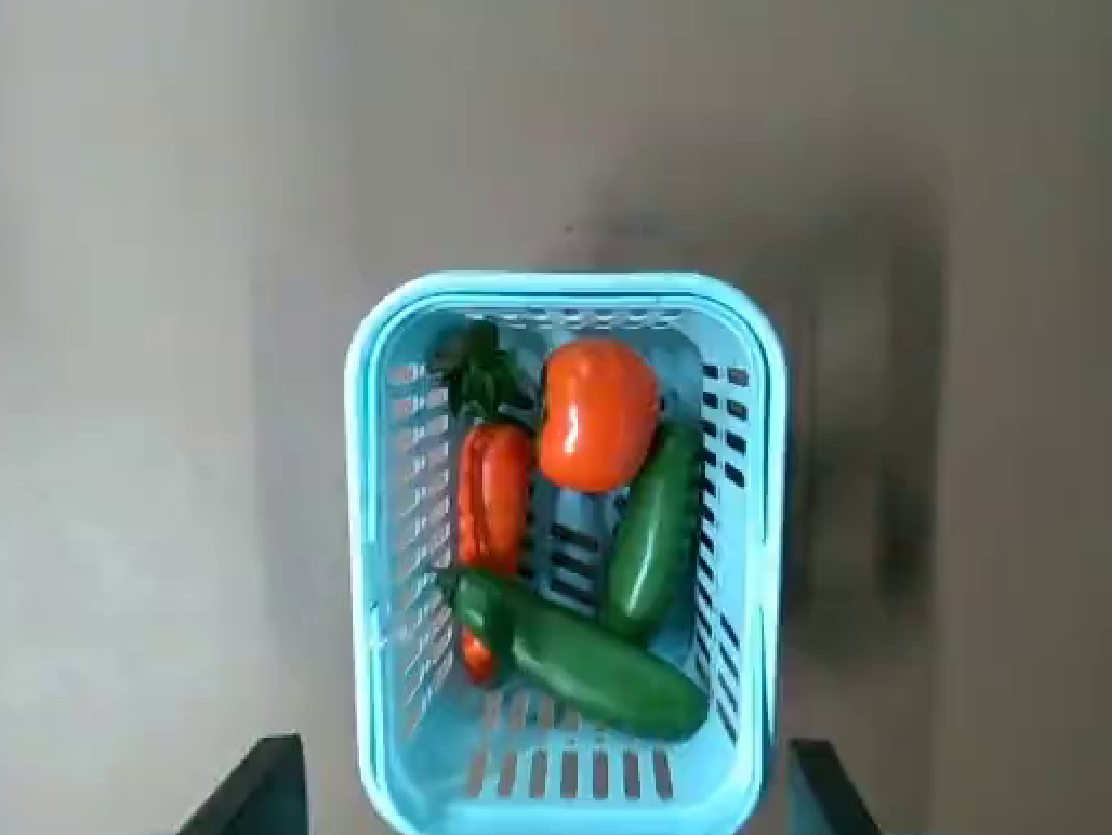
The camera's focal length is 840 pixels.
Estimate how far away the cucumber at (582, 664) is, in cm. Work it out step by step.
Physical span ~ 16.6 cm
Opposite edges: (440, 585), (695, 728)
Span in the image = sqrt((695 - 440)**2 + (728 - 585)**2) = 292 px
Depth = focal length * physical span / span in the image = 840 * 16.6 / 292 = 47.8 cm
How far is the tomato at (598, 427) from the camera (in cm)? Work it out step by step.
Physical span ~ 8.7 cm
Opposite edges: (592, 492), (607, 337)
Span in the image = sqrt((607 - 592)**2 + (492 - 337)**2) = 156 px
Depth = focal length * physical span / span in the image = 840 * 8.7 / 156 = 46.8 cm
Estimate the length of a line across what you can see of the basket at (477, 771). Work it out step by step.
Physical span ~ 19.8 cm
Opposite edges: (351, 562), (779, 562)
Span in the image = 779 - 351 = 428 px
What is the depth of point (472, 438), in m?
0.497
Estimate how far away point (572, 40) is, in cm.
49.4
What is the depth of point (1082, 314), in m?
0.522
